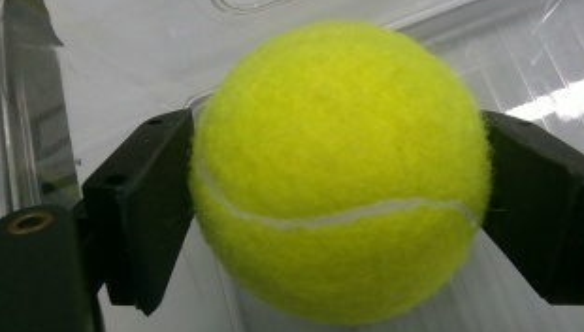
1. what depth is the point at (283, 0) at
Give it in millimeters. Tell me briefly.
About 152mm.
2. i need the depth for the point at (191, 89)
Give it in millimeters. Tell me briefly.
I'd estimate 152mm.
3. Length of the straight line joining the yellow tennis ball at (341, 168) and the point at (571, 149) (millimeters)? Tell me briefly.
I get 49mm.
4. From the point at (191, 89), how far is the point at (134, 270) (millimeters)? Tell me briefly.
Best guess: 89mm.
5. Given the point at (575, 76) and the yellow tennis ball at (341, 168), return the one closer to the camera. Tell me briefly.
That's the yellow tennis ball at (341, 168).
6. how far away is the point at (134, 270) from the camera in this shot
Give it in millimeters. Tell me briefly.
Its depth is about 77mm.
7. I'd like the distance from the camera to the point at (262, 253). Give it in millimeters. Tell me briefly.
Around 83mm.
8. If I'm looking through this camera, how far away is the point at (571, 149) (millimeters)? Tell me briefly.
81mm.
